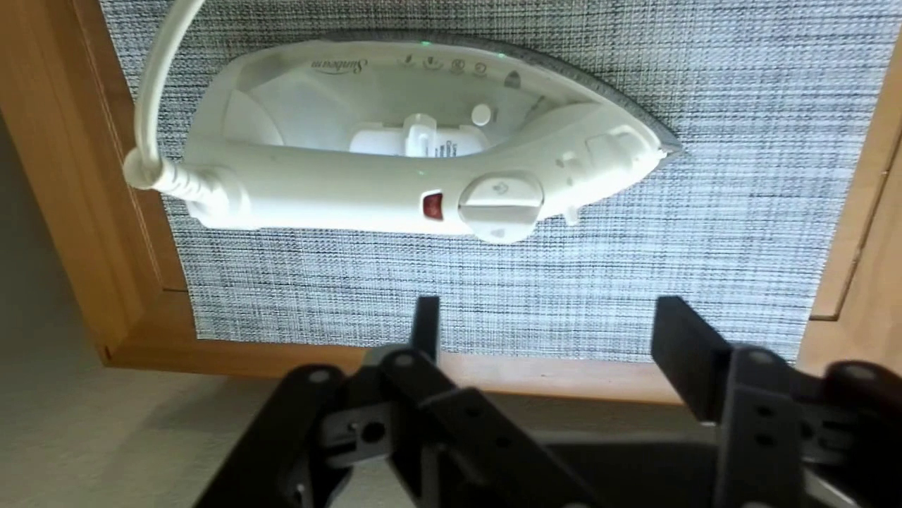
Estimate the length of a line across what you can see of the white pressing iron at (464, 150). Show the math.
True size: about 20.2 cm
Endpoints: (135, 104), (646, 176)
Size in the image = sqrt((646 - 135)^2 + (176 - 104)^2) = 516 px
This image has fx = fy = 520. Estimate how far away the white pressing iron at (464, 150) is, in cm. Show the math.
Distance from the camera = focal length * true size / size in the image = 520 * 20.2 / 516 = 20.4 cm
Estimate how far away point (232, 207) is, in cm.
21.1
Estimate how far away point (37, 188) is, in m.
0.375
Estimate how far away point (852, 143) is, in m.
0.290
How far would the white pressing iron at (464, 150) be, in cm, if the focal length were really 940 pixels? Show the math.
Distance from the camera = focal length * true size / size in the image = 940 * 20.2 / 516 = 36.8 cm
